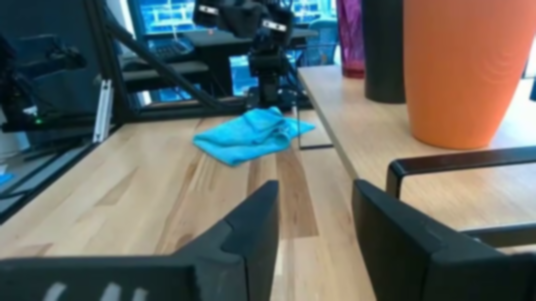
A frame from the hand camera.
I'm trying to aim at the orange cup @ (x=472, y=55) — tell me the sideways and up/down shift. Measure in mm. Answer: Right: 91mm / up: 41mm.
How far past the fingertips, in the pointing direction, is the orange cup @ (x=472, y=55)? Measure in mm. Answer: Around 79mm.
